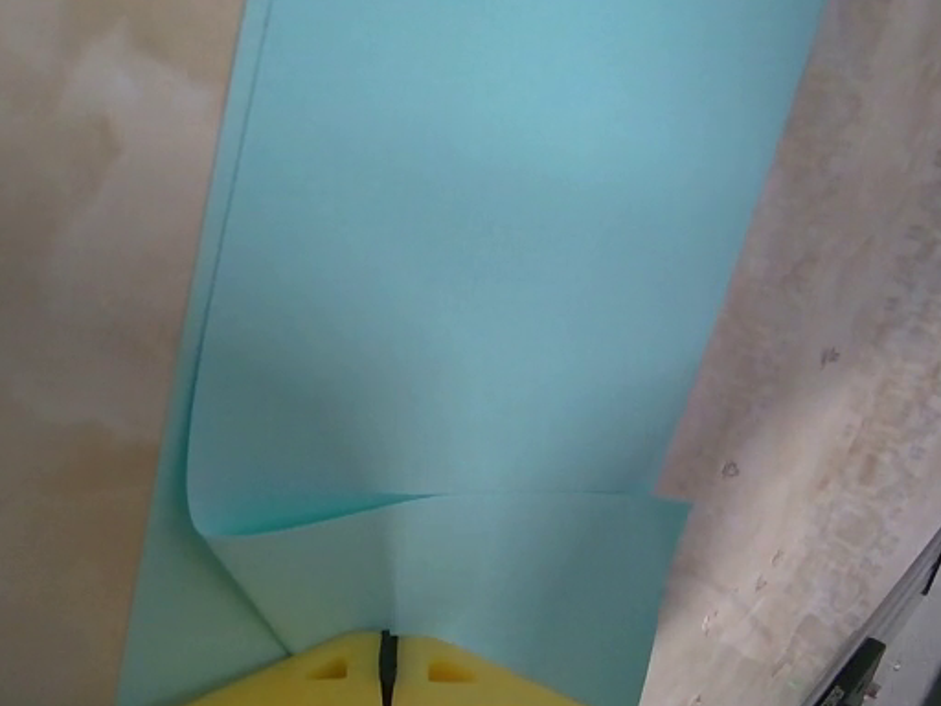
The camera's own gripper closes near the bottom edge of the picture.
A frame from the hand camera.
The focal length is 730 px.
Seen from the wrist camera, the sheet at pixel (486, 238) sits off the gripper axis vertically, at 2.1 inches up.
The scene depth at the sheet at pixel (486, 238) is 3.3 inches.
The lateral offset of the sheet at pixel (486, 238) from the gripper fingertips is 0.4 inches right.
